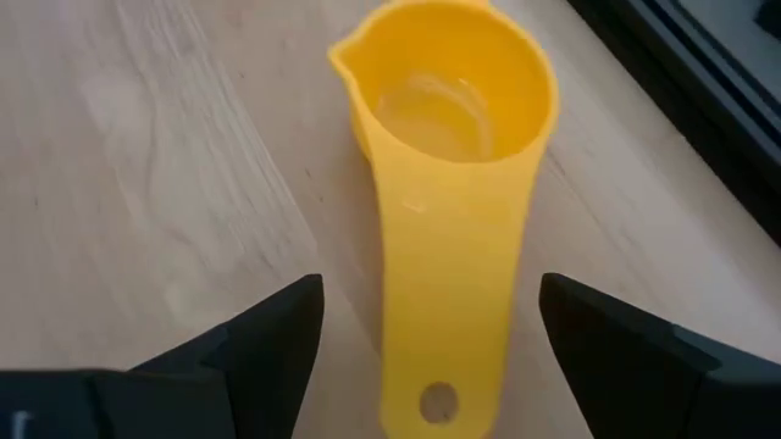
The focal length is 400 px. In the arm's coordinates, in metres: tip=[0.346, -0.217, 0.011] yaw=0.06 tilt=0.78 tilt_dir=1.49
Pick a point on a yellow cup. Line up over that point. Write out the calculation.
Yellow cup: at (446, 72)
Spot straight below the gripper: (429, 288)
Offset right in the image ~ 0.009 m
Offset up in the image ~ 0.079 m
Image right, in the arm's axes = (cos(yaw), sin(yaw)) = (cos(0.06), sin(0.06)) = (0.998, 0.060)
Image up, in the arm's axes = (-sin(yaw), cos(yaw)) = (-0.060, 0.998)
Move = offset right * image right + offset up * image up = 0.009 * (0.998, 0.060) + 0.079 * (-0.060, 0.998) = (0.004, 0.079) m
Goal = tip + move = (0.346, -0.217) + (0.004, 0.079) = (0.350, -0.138) m
Length of the move = sqrt(0.004**2 + 0.079**2) = 0.079 m
Lined up before the move (within 0.02 m)? 0.079 >= 0.02, so no
